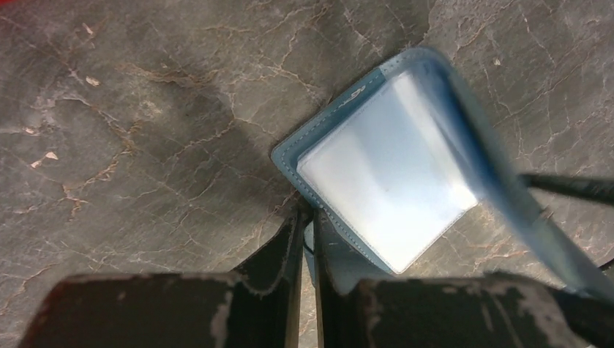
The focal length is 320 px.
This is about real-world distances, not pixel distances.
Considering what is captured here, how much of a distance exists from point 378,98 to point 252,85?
0.175 feet

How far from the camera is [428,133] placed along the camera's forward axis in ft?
0.488

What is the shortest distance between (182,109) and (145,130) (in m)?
0.016

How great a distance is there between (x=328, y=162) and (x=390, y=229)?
0.057 meters

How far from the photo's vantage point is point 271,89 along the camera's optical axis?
0.122m

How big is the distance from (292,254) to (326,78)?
72 mm

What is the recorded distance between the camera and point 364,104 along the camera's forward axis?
5.27 inches

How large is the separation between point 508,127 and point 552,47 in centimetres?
4.1

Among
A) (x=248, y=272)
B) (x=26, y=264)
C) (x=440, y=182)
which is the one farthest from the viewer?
(x=440, y=182)

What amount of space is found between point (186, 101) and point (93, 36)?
33mm

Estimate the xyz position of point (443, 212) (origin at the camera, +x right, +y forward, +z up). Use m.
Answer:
(0.076, 0.175, -0.022)

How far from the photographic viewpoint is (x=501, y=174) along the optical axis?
0.172m

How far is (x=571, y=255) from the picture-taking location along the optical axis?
22.6 centimetres

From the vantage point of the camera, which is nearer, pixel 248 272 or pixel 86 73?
pixel 248 272

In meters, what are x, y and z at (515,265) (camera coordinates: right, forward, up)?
(0.150, 0.223, -0.066)

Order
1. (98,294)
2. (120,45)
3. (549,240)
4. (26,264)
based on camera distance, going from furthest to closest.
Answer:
(549,240) → (26,264) → (120,45) → (98,294)

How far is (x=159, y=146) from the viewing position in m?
0.120

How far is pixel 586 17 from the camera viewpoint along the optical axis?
147mm

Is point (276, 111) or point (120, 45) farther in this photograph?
point (276, 111)

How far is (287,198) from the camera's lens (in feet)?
0.479

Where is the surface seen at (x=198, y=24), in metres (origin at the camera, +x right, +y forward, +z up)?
(-0.036, 0.106, 0.050)

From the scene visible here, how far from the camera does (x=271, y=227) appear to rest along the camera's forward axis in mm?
151

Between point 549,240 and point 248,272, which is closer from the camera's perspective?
point 248,272
